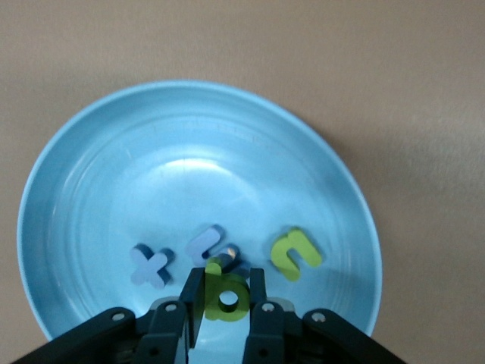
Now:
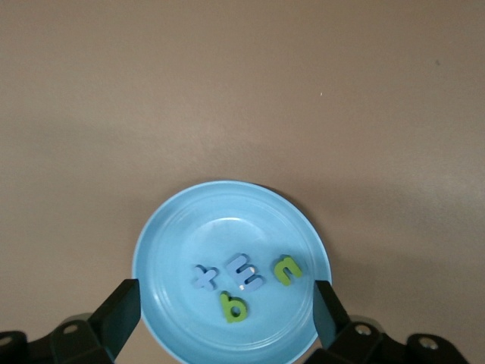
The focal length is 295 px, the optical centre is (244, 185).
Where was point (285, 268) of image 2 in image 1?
[290, 250]
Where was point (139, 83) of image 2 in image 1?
out of view
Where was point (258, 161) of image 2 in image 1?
[242, 52]
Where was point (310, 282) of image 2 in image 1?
[335, 274]
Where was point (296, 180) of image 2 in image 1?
[313, 87]
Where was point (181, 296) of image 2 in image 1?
[114, 296]
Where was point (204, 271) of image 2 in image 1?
[149, 255]
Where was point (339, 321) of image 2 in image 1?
on the gripper
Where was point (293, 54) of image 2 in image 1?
out of view
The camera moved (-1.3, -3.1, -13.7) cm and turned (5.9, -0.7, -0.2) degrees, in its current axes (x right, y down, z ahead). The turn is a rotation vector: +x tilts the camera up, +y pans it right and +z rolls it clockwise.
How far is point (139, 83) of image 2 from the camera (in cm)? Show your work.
In image 1: out of view, so can't triangulate
Estimated depth: about 31.7 cm
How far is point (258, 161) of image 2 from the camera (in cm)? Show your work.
In image 1: (242, 52)
Lens distortion: small
Corrected for the turn = (242, 52) rotated by (-5.9, 0.7, 0.2) degrees = (246, 87)
Disparity in y = 87 - 161 = -74 px
Pixels from centre = 87 - 185 = -98 px
Depth = (focal length * move down - pixels from centre * move ahead) / disparity = (295 * (-3.1) - (-98) * (-13.7)) / (-74) = (-914.5 - 1342.6) / (-74) = -2257.1 / (-74) = 30.5 cm
